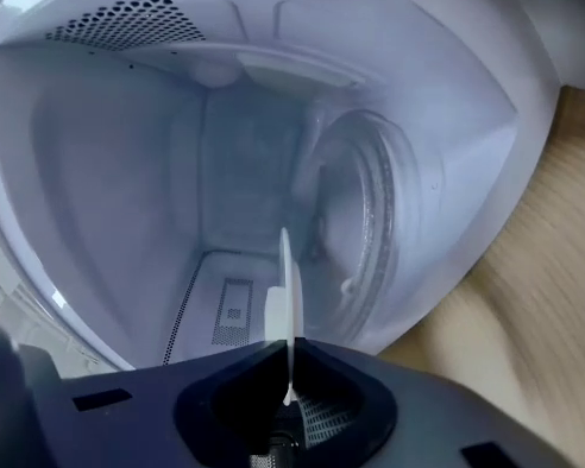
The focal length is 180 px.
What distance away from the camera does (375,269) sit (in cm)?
9.5

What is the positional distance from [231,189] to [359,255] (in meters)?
0.28

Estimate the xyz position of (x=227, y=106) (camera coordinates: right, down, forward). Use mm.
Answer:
(-103, -208, 251)

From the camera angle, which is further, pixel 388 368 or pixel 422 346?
pixel 422 346

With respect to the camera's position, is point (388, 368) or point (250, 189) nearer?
point (388, 368)

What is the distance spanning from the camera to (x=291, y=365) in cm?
9.0

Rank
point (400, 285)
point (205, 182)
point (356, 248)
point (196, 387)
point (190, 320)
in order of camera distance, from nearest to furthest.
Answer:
point (196, 387) → point (400, 285) → point (356, 248) → point (190, 320) → point (205, 182)

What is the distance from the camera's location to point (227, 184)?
1.024 ft

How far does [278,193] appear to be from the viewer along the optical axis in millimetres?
326

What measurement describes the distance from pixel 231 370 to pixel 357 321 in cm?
7.9

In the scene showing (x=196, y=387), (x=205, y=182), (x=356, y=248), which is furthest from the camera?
(x=205, y=182)

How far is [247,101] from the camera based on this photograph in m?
0.25

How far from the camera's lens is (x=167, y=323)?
7.50 inches

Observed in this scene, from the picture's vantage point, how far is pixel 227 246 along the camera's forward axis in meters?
0.35

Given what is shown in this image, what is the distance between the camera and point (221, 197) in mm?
320

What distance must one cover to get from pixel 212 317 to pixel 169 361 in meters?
0.09

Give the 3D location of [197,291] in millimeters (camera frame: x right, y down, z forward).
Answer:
(-158, 94, 267)

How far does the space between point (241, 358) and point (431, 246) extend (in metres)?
0.10

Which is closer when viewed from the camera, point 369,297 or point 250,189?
point 369,297

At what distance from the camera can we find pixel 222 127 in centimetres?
26.6

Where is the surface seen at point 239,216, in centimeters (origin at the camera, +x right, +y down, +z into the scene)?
(-10.2, -3.4, 34.0)

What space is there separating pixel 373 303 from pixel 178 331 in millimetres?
240

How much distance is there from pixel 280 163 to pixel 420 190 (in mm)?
265
